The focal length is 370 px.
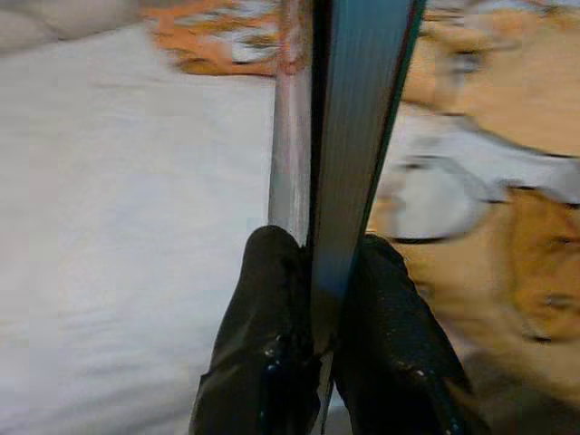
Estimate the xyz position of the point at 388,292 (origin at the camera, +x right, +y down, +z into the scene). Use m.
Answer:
(0.018, 0.014, 0.067)

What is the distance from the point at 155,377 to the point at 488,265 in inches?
13.24

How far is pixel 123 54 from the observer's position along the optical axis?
87.7 cm

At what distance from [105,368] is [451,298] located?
1.078 feet

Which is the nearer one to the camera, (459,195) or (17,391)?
(17,391)

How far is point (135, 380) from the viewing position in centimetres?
33.1

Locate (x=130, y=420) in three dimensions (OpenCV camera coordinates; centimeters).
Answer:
(-14.5, 18.4, 33.0)

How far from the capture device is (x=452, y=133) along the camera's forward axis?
46.0cm

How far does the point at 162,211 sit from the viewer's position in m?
0.435

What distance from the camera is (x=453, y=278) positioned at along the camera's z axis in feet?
1.182

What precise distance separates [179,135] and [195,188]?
145mm

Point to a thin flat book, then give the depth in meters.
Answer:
[349,136], 0.055 meters

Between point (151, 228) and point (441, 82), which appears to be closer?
point (151, 228)

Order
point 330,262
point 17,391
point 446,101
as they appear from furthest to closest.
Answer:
point 446,101
point 17,391
point 330,262

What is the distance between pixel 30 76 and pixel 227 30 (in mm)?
473

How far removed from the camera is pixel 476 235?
14.69 inches

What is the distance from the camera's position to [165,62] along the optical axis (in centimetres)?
82.1

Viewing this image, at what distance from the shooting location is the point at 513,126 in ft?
1.489
